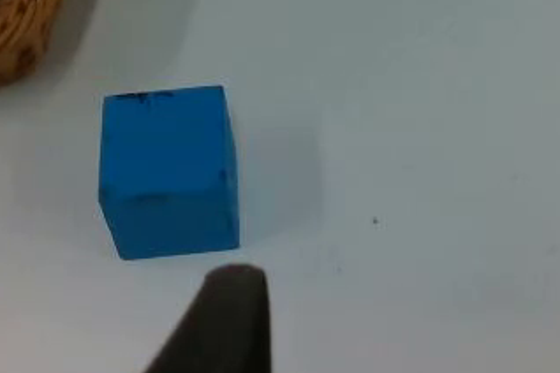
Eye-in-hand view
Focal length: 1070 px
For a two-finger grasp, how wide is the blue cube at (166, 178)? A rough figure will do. Something like 5 centimetres.
